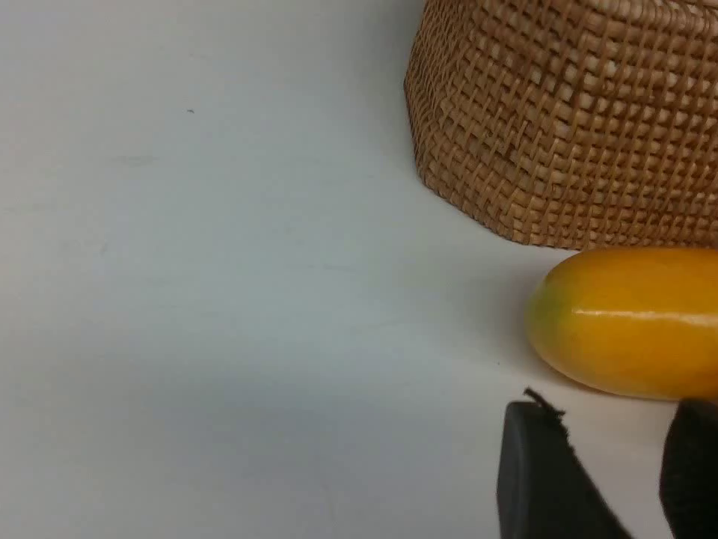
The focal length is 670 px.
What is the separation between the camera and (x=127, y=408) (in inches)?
8.68

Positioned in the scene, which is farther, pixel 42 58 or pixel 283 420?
pixel 42 58

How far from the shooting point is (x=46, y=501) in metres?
0.19

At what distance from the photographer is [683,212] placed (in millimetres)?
320

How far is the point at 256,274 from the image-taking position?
27.6 centimetres

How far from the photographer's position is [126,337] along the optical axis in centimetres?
24.0

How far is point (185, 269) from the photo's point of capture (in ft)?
0.88

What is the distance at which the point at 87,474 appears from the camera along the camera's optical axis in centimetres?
20.2

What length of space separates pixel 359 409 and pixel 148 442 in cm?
7.3

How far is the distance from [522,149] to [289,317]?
5.04 inches

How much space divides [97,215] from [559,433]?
0.755ft

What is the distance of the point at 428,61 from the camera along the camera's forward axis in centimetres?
34.9

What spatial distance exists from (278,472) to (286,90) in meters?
0.23

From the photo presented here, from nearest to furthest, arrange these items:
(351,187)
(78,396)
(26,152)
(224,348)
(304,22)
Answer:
(78,396) → (224,348) → (26,152) → (351,187) → (304,22)

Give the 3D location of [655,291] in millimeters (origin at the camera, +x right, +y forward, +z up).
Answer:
(103, 237, -8)

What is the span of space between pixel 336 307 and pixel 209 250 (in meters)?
0.06

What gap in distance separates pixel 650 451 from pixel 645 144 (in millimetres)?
127

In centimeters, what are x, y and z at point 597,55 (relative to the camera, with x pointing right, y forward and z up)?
(9.2, 26.5, 8.3)

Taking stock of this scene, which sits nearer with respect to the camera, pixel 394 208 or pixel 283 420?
pixel 283 420

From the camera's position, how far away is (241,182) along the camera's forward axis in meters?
0.32

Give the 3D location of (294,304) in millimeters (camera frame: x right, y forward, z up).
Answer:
(-26, 269, -14)

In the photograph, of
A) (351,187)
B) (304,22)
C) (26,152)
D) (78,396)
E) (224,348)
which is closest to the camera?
(78,396)
